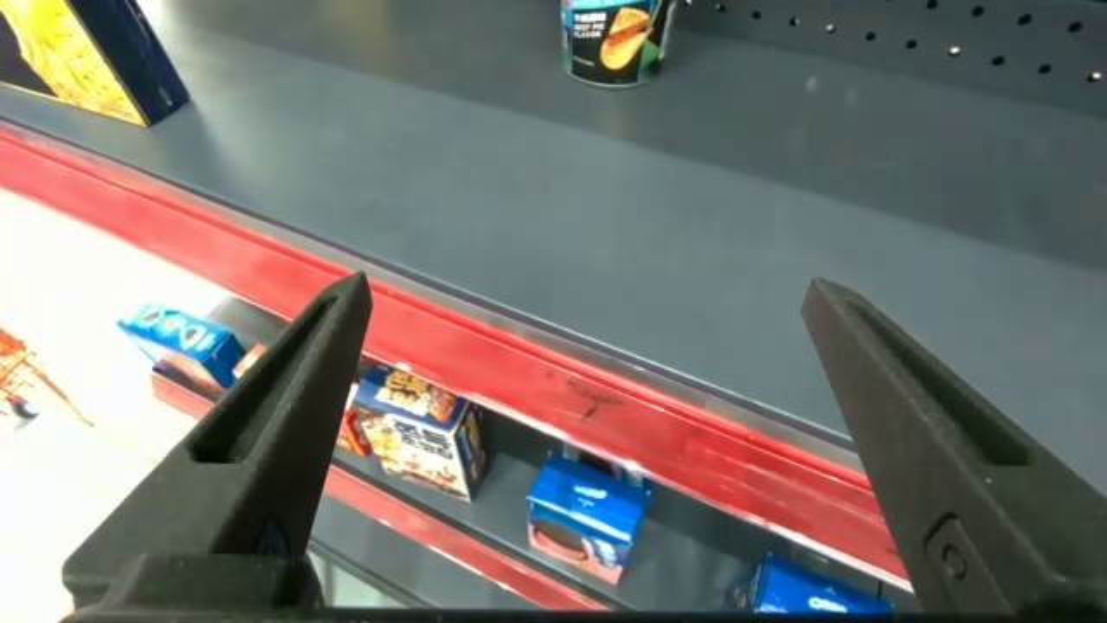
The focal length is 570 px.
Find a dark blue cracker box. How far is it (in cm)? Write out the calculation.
Location: (585, 504)
Endpoints: (529, 495), (633, 538)
Size in the image = √((633 - 529)² + (538 - 495)²) = 113 px
True size ≈ 8.9 cm
Depth = focal length × true size / size in the image = 570 × 8.9 / 113 = 44.9 cm
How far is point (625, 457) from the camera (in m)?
0.29
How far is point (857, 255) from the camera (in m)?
0.31
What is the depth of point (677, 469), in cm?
28.1
